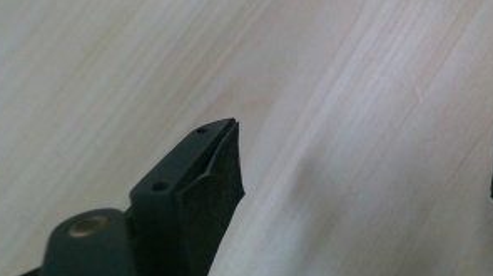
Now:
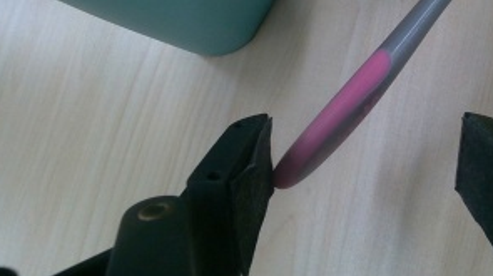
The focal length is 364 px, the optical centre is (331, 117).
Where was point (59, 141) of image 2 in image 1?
out of view
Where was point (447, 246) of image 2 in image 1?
out of view
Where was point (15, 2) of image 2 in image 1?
out of view
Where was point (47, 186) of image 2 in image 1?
out of view
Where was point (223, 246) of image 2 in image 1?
on the gripper
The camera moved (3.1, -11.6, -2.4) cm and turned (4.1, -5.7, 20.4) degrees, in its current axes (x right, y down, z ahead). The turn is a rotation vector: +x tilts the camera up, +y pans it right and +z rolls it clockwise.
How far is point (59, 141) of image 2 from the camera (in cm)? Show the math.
Match in image 1: out of view, so can't triangulate
Estimated depth ≈ 25.0 cm
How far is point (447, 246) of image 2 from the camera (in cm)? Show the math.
Match in image 1: out of view, so can't triangulate
Estimated depth ≈ 15.7 cm
